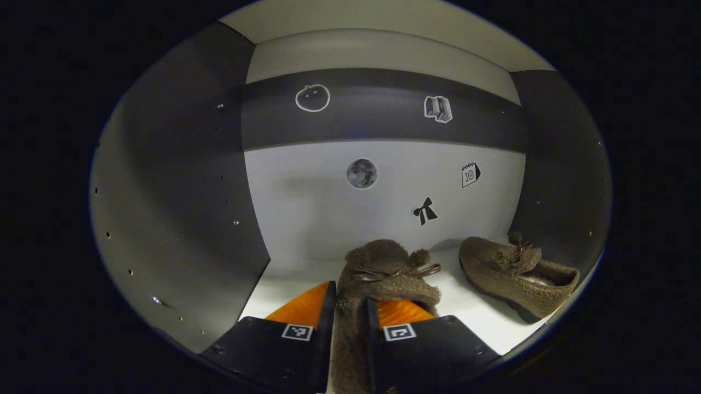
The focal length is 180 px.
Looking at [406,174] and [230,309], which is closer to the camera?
[230,309]

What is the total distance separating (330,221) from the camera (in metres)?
0.246

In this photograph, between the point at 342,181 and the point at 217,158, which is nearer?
the point at 217,158

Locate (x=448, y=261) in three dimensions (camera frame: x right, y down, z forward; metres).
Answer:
(0.166, 0.118, 0.244)

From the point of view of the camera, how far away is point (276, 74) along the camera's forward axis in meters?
0.165

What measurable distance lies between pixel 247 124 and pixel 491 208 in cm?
42.8

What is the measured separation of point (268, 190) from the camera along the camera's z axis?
0.744 feet

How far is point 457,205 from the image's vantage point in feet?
0.791

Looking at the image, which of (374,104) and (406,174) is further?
(406,174)

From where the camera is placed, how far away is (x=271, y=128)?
0.196 meters

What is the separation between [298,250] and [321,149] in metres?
0.181

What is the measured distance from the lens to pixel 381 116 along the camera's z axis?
195 millimetres

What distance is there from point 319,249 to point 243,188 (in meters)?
0.155

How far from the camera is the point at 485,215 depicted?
25.1 centimetres

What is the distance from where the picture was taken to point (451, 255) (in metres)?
0.258

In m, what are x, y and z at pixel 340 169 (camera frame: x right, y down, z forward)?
(-0.012, -0.044, 0.219)

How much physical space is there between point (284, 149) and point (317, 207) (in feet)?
0.324

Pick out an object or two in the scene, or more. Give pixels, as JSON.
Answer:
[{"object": "white cabinet shelf", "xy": [482, 312]}, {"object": "fuzzy brown slipper-style shoe", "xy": [378, 279]}]
